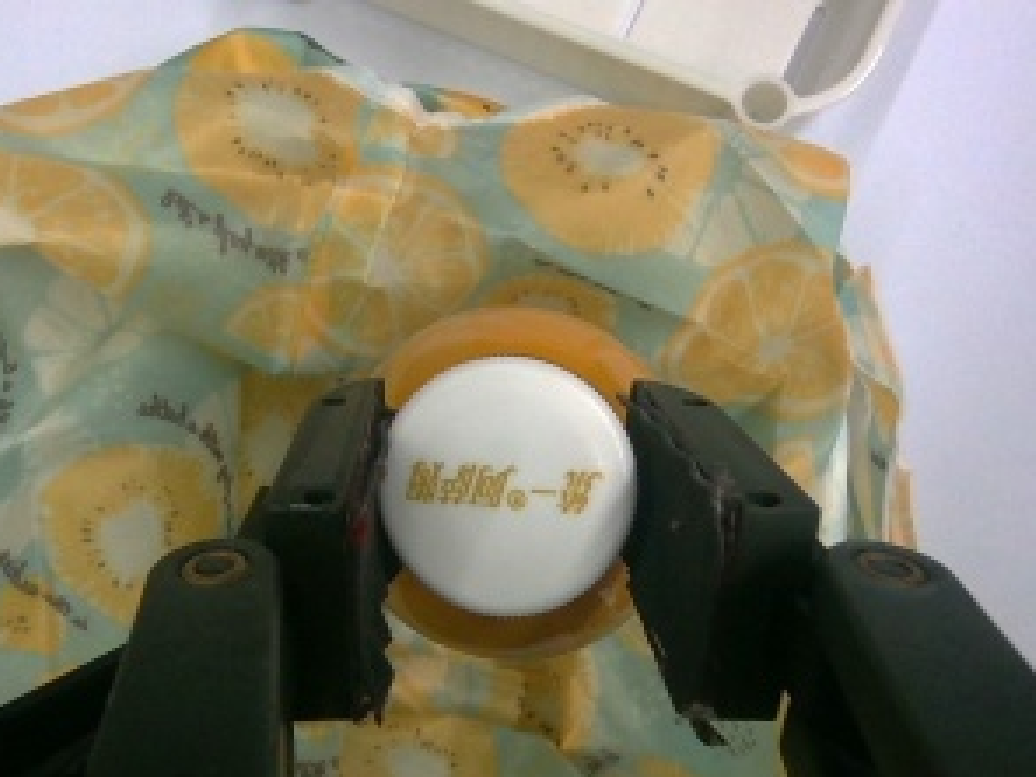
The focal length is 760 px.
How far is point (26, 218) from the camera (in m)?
0.152
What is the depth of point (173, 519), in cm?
19.1
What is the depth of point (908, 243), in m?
0.243
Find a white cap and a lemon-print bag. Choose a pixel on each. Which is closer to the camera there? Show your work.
White cap: at (512, 484), depth: about 9.3 cm
Lemon-print bag: at (166, 243), depth: about 16.5 cm
Comparison: 9.3 < 16.5
Closer to the camera: white cap
